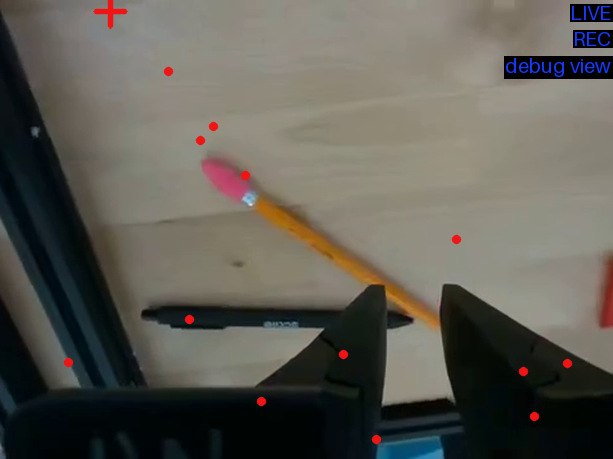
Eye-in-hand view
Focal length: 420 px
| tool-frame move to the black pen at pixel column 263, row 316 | left by 2.7 in; down by 2.5 in; forward by 3.9 in |
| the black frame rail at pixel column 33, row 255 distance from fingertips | 7.0 in |
